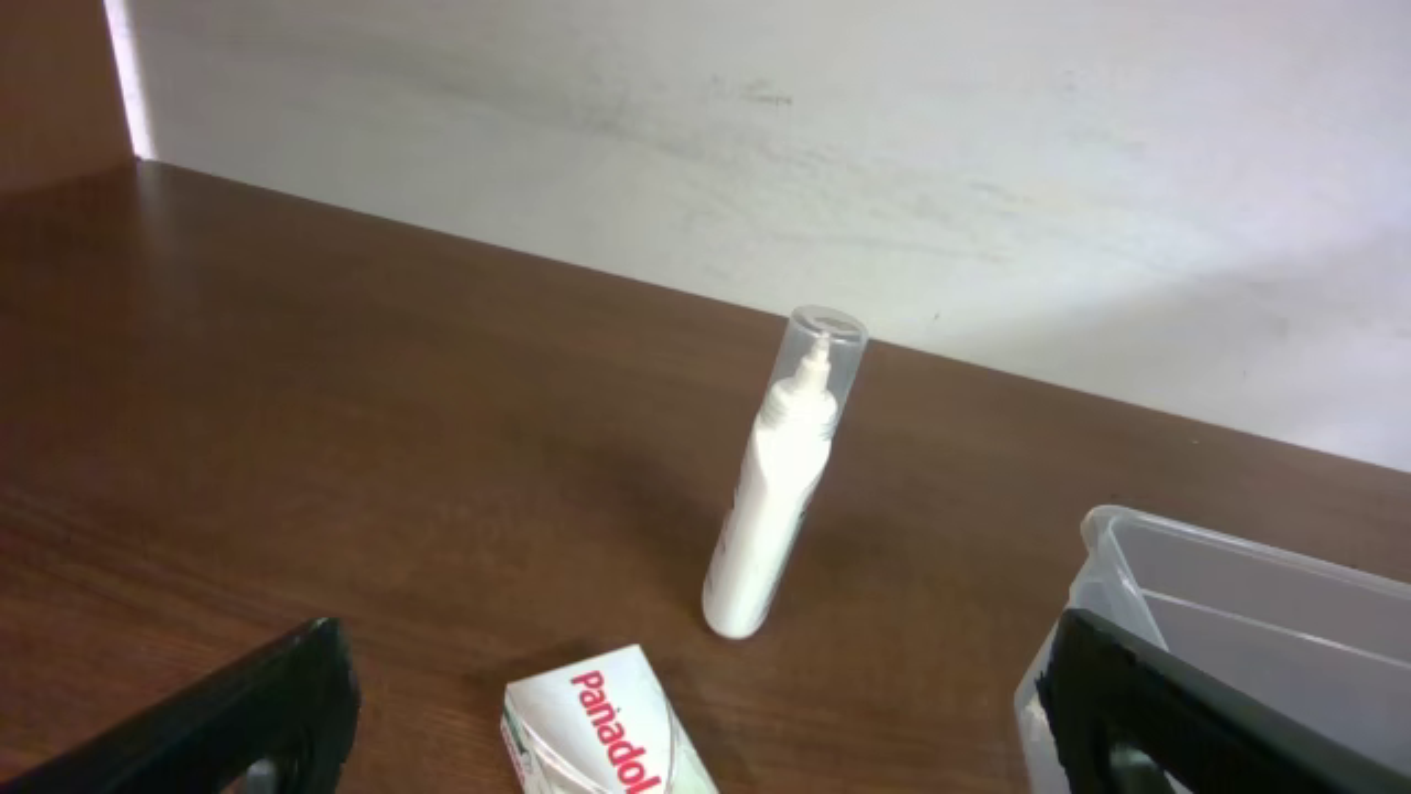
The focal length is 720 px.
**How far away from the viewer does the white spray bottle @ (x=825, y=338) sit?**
0.256 meters

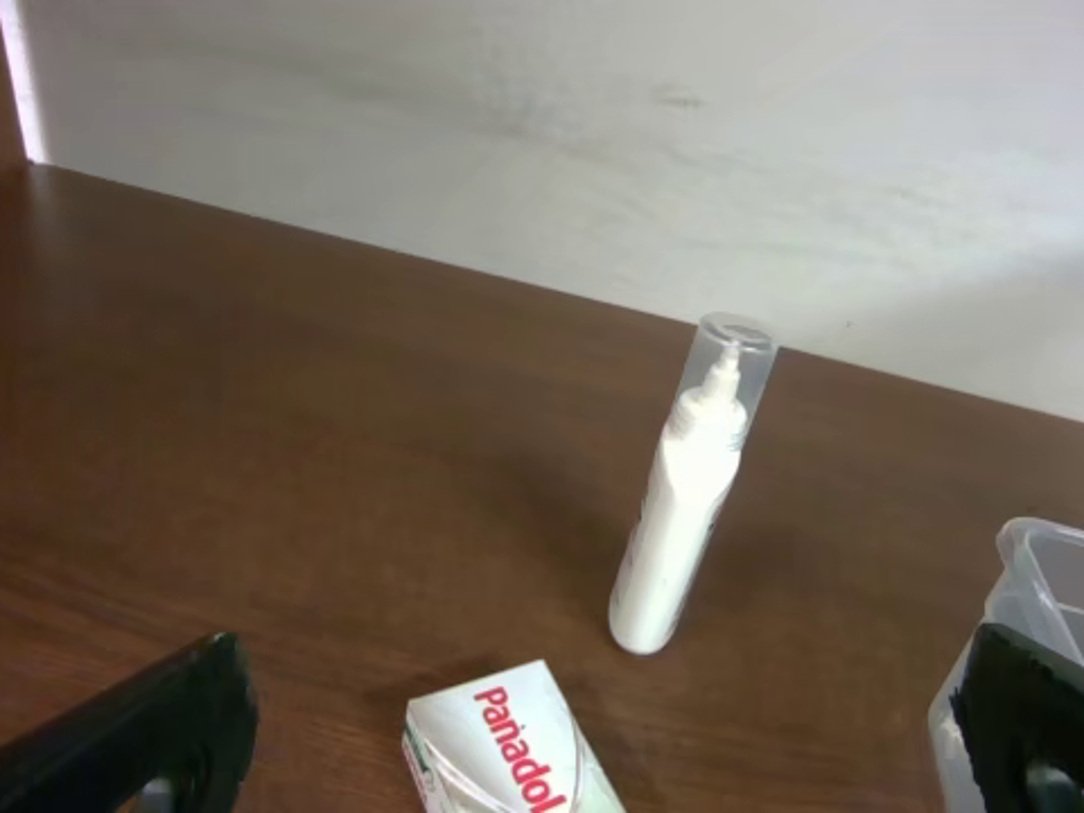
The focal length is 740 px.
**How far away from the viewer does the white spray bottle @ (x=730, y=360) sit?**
0.257 meters

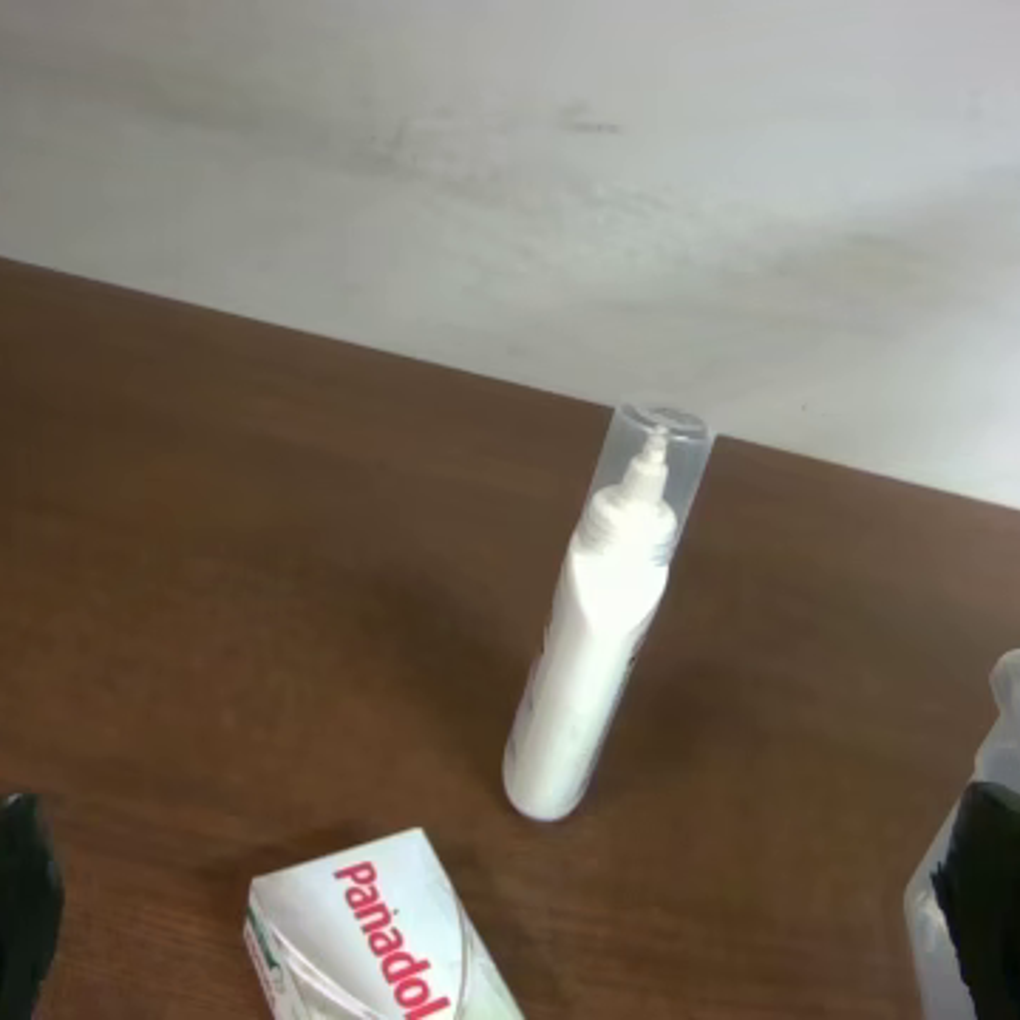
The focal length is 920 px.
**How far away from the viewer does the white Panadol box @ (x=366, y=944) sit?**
0.228 meters

